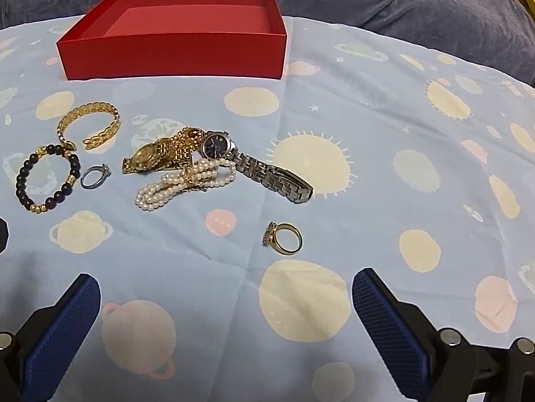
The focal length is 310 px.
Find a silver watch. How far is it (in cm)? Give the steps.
Position in the image: (216, 146)
Endpoints: (204, 139), (312, 194)
Apparent size = sqrt((312 - 204)**2 + (194 - 139)**2) = 121 px
Actual size ~ 8.9 cm
Distance from the camera = focal length * actual size / apparent size = 310 * 8.9 / 121 = 22.8 cm
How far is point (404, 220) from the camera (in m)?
0.196
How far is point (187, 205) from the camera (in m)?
0.205
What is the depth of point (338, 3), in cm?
73.7
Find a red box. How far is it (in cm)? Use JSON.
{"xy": [145, 42], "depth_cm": 27.8}
